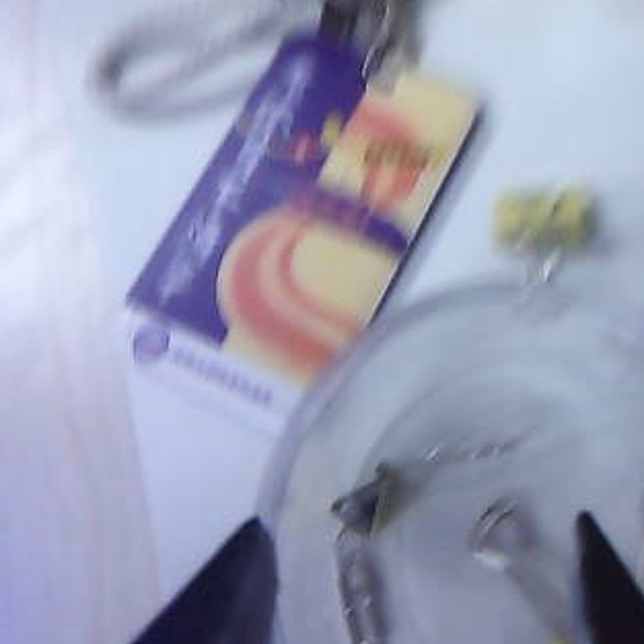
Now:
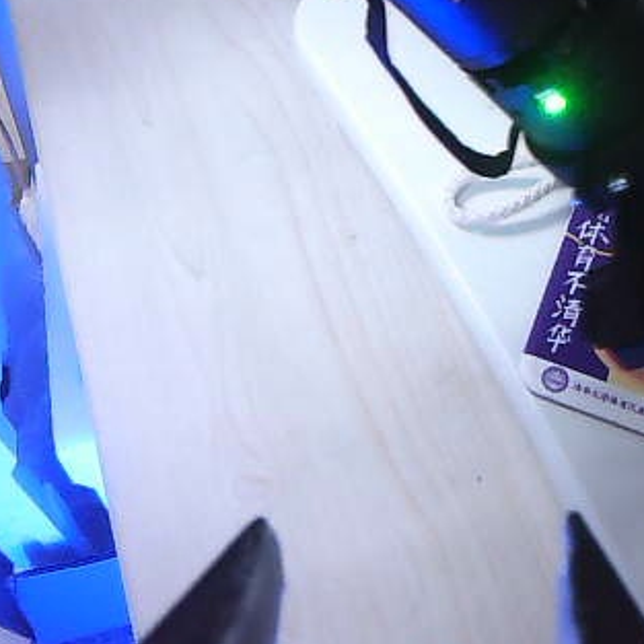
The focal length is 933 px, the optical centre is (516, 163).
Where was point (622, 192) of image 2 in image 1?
moved
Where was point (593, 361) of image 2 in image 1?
[212, 316]
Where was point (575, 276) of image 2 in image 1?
[225, 192]
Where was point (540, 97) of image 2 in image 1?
moved
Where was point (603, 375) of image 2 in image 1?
[220, 337]
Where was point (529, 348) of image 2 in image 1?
[134, 297]
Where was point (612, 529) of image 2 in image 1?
[170, 563]
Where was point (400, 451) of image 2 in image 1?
[76, 390]
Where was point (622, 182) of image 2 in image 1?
moved
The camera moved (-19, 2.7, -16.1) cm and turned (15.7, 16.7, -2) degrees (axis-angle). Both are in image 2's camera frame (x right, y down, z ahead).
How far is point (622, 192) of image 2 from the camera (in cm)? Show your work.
Same point in image 1: it moved, so can't triangulate
Depth by eye ≈ 29.0 cm
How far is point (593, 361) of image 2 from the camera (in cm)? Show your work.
Same point in image 1: (212, 316)
Lens distortion: small
With the camera's turn undone = (212, 316) rotated by (-15.7, -16.7, 2) degrees = (-196, 633)
Shift in x = -196 − 593 = -789 px
Pixels from centre = -196 − 516 = -712 px
Depth = (focal length × move right − pixels from centre × move ahead) ÷ shift = (933 × (-19) − (-712) × (-16.1)) ÷ (-789) = (-17727 − 11463.2) ÷ (-789) = -29190.2 ÷ (-789) = 37.0 cm
